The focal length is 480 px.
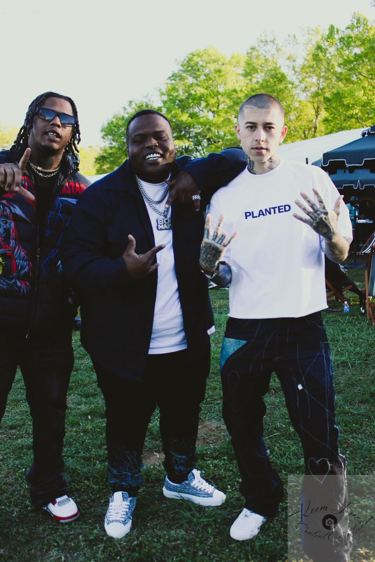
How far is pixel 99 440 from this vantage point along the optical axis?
3785 millimetres

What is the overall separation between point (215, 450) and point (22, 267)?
2008 mm

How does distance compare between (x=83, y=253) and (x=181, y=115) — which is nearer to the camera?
(x=83, y=253)

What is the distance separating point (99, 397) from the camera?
4.73m

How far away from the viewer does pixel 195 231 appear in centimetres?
264

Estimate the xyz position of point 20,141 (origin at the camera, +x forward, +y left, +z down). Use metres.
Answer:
(2.84, 0.99, -0.83)

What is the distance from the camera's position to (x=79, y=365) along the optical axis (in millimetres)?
5758

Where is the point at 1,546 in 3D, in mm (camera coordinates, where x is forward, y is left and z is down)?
(2582, 1002, 1435)

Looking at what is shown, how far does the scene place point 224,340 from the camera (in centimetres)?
254

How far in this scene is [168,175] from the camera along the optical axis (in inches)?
105

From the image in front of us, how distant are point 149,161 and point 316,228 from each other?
38.0 inches

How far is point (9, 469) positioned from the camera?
342cm

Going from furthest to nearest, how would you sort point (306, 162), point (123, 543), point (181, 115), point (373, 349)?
point (181, 115) → point (306, 162) → point (373, 349) → point (123, 543)

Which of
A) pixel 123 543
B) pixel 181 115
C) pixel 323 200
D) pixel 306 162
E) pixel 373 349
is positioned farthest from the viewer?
pixel 181 115

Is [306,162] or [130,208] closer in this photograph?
[130,208]

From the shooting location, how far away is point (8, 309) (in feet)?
8.23

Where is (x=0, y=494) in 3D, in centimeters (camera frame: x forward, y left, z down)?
(309, 121, 138)

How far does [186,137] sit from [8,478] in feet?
102

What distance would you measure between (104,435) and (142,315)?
5.82ft

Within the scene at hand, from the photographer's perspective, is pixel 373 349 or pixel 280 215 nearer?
pixel 280 215

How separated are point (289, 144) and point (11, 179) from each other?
15793mm

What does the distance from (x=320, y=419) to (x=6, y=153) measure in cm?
213

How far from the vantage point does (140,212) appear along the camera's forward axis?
2.58 meters
